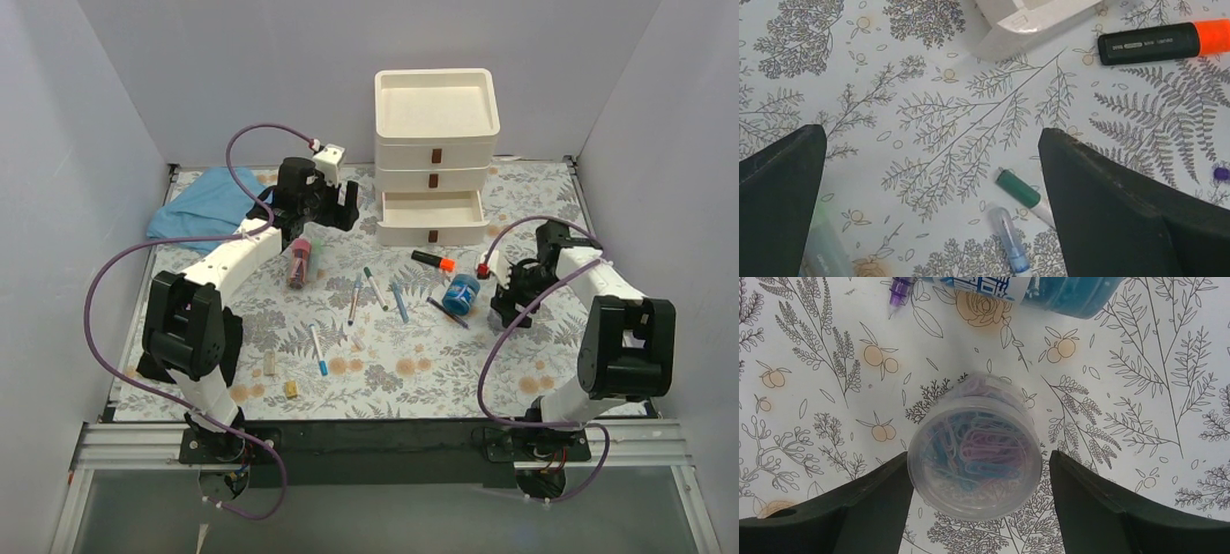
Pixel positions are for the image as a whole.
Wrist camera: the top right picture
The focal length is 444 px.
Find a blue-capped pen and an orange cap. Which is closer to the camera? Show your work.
Blue-capped pen: at (1018, 249), depth ≈ 29.4 cm
Orange cap: at (1217, 36), depth ≈ 33.3 cm
Compare the depths: 29.4 < 33.3
Closer: blue-capped pen
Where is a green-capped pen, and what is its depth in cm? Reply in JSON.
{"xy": [1018, 190], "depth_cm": 30.6}
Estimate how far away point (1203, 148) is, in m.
0.334
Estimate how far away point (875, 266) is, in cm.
29.4
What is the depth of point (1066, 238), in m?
0.124
